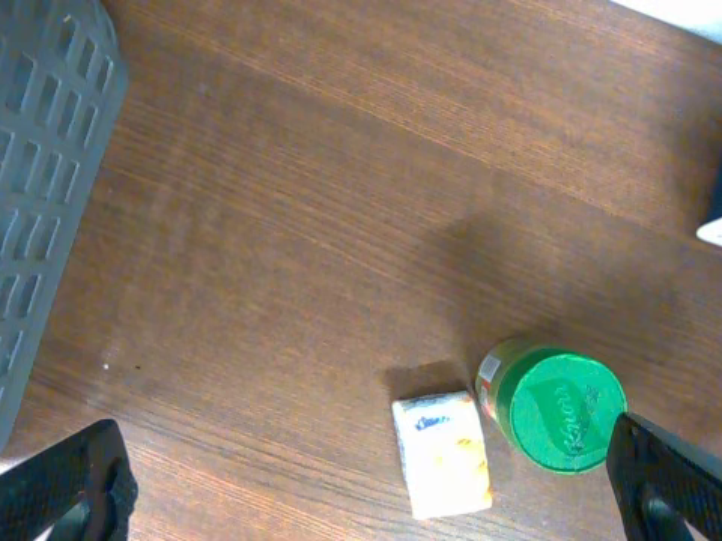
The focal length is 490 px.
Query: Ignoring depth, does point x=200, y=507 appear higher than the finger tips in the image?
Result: No.
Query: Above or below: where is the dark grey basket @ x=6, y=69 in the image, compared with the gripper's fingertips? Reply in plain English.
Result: In the image, the dark grey basket @ x=6, y=69 is above the gripper's fingertips.
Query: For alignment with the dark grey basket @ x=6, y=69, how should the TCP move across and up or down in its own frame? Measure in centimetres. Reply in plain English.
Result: In gripper coordinates, pointing the fingers straight at the dark grey basket @ x=6, y=69 calls for a shift of 16.4 centimeters to the left and 5.8 centimeters up.
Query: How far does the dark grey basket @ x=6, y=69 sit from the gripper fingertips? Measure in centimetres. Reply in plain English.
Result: The dark grey basket @ x=6, y=69 lies roughly 23.9 centimeters from the fingertips.
